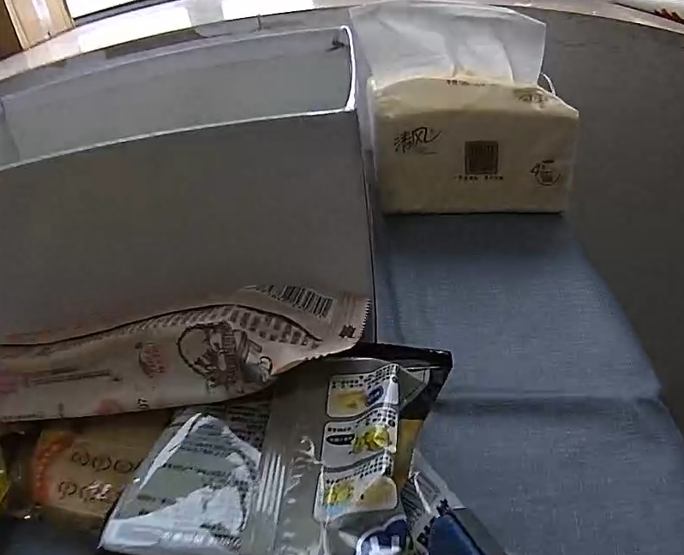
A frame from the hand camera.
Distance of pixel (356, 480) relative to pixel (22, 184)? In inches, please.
6.6 inches
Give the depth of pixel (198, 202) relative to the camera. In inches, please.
7.4 inches
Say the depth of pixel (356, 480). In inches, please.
5.3 inches
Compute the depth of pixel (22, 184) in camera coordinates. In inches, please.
7.1 inches
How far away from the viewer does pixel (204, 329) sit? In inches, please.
6.5 inches
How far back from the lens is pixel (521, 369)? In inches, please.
9.3 inches
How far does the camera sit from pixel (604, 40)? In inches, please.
15.6 inches
